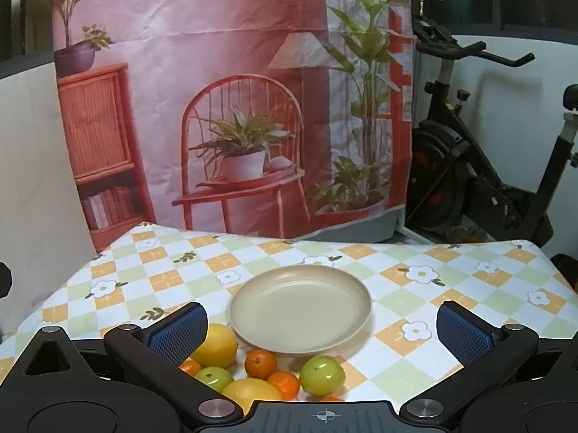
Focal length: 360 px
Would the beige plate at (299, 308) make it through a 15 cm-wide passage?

No.

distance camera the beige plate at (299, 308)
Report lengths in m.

0.502 m.

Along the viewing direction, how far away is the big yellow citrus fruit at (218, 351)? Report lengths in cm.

37.7 cm.

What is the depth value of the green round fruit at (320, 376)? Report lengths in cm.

34.8 cm.

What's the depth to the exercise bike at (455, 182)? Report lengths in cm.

139.9 cm.

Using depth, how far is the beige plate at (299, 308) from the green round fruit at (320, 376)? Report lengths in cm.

16.2 cm.

